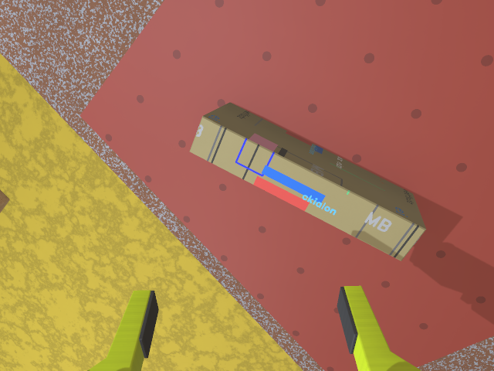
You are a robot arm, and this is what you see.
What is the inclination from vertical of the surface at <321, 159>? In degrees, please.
0°
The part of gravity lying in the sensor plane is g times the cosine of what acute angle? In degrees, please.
64°
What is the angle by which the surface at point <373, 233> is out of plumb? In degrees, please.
90°
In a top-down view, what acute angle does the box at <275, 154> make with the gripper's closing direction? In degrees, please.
24°
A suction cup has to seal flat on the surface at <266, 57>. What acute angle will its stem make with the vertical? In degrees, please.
0°
